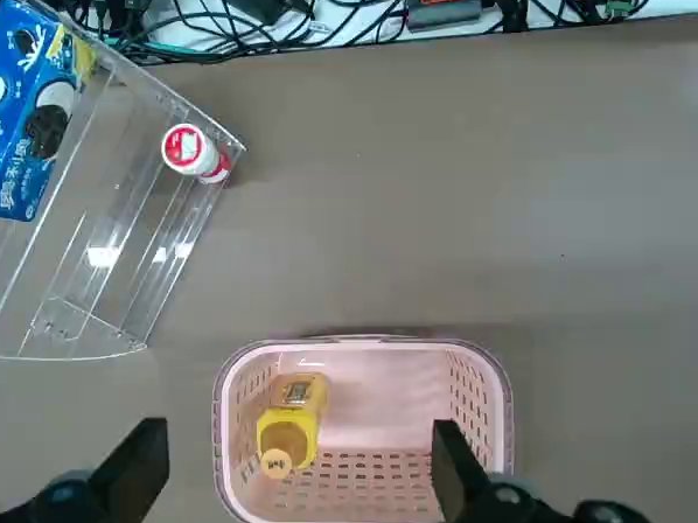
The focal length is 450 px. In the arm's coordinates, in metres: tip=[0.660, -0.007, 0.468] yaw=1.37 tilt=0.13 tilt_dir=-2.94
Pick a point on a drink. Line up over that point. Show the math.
Drink: at (287, 419)
Spot straight below the gripper: (343, 313)
Offset right in the image ≈ -0.052 m
Offset up in the image ≈ -0.092 m
Image right, in the arm's axes = (cos(yaw), sin(yaw)) = (cos(1.37), sin(1.37)) = (0.199, 0.980)
Image up, in the arm's axes = (-sin(yaw), cos(yaw)) = (-0.980, 0.199)
Move = offset right · image right + offset up · image up = -0.052 · (0.199, 0.980) + (-0.092) · (-0.980, 0.199) = (0.080, -0.069) m
New position = tip + move = (0.660, -0.007) + (0.080, -0.069) = (0.740, -0.076) m
Distance to move = √(0.080² + (-0.069)²) = 0.106 m
Lined up before moving (within 0.02 m)? 0.106 ≥ 0.02, so no
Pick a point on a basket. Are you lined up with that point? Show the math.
Basket: at (488, 391)
Spot straight below the gripper: (343, 313)
Offset right in the image ≈ 0.151 m
Offset up in the image ≈ -0.068 m
Image right, in the arm's axes = (cos(yaw), sin(yaw)) = (cos(1.37), sin(1.37)) = (0.199, 0.980)
Image up, in the arm's axes = (-sin(yaw), cos(yaw)) = (-0.980, 0.199)
Move = offset right · image right + offset up · image up = 0.151 · (0.199, 0.980) + (-0.068) · (-0.980, 0.199) = (0.097, 0.134) m
New position = tip + move = (0.660, -0.007) + (0.097, 0.134) = (0.757, 0.127) m
Distance to move = √(0.097² + 0.134²) = 0.165 m
Lined up (within 0.02 m)? 0.165 ≥ 0.02, so no
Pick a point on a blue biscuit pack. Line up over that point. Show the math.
Blue biscuit pack: at (15, 110)
Spot straight below the gripper: (343, 313)
Offset right in the image ≈ -0.267 m
Offset up in the image ≈ 0.193 m
Image right, in the arm's axes = (cos(yaw), sin(yaw)) = (cos(1.37), sin(1.37)) = (0.199, 0.980)
Image up, in the arm's axes = (-sin(yaw), cos(yaw)) = (-0.980, 0.199)
Move = offset right · image right + offset up · image up = -0.267 · (0.199, 0.980) + 0.193 · (-0.980, 0.199) = (-0.242, -0.223) m
New position = tip + move = (0.660, -0.007) + (-0.242, -0.223) = (0.418, -0.230) m
Distance to move = √((-0.242)² + (-0.223)²) = 0.329 m
Lined up before moving (within 0.02 m)? 0.329 ≥ 0.02, so no
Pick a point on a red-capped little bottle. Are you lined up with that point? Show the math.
Red-capped little bottle: at (190, 152)
Spot straight below the gripper: (343, 313)
Offset right in the image ≈ -0.166 m
Offset up in the image ≈ 0.191 m
Image right, in the arm's axes = (cos(yaw), sin(yaw)) = (cos(1.37), sin(1.37)) = (0.199, 0.980)
Image up, in the arm's axes = (-sin(yaw), cos(yaw)) = (-0.980, 0.199)
Move = offset right · image right + offset up · image up = -0.166 · (0.199, 0.980) + 0.191 · (-0.980, 0.199) = (-0.220, -0.125) m
New position = tip + move = (0.660, -0.007) + (-0.220, -0.125) = (0.440, -0.132) m
Distance to move = √((-0.220)² + (-0.125)²) = 0.253 m
Lined up (within 0.02 m)? 0.253 ≥ 0.02, so no
